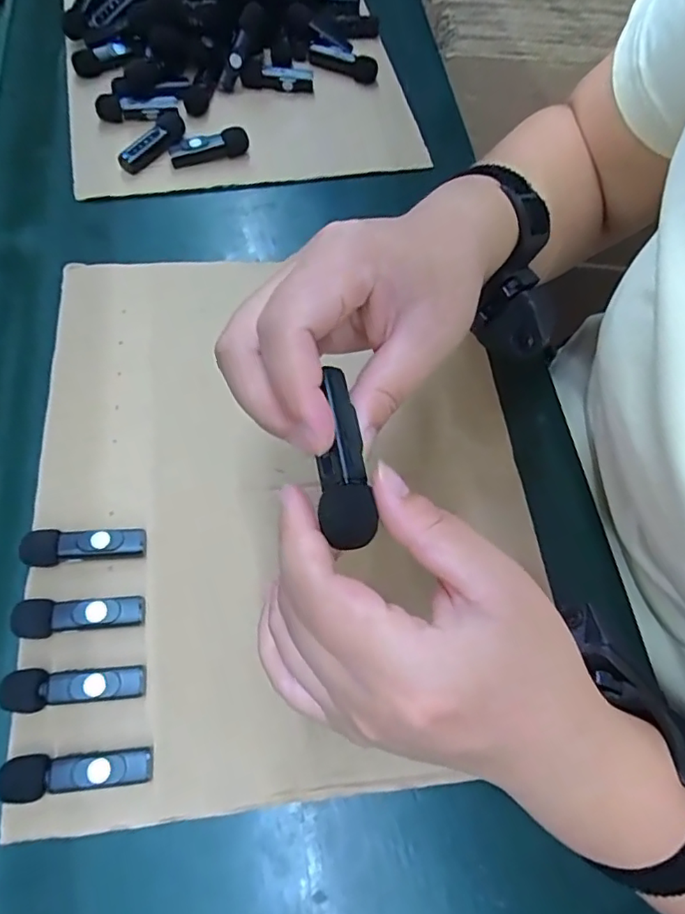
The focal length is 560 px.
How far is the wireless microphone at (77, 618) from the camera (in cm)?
29.9
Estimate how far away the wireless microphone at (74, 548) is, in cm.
31.3
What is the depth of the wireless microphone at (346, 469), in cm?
19.3
